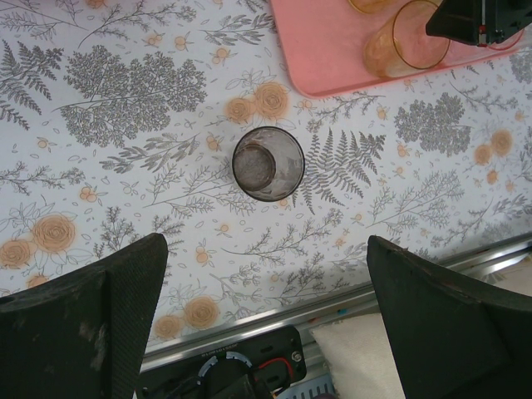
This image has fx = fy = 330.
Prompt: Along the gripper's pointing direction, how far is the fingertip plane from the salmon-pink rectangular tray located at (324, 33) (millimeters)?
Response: The remaining forward travel before the fingers are even with the salmon-pink rectangular tray is 339 mm.

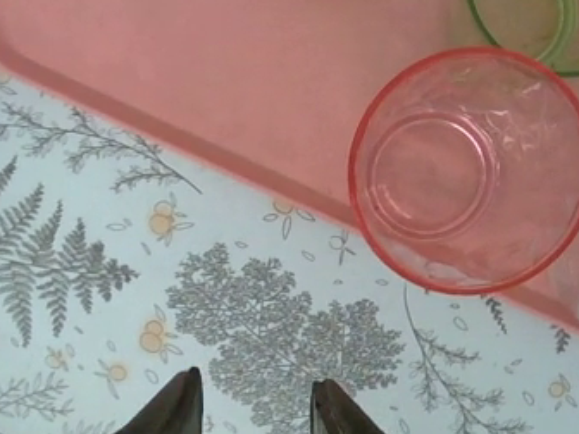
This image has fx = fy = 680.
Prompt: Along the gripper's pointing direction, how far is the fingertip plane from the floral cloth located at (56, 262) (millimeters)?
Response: The remaining forward travel before the fingers are even with the floral cloth is 153 mm.

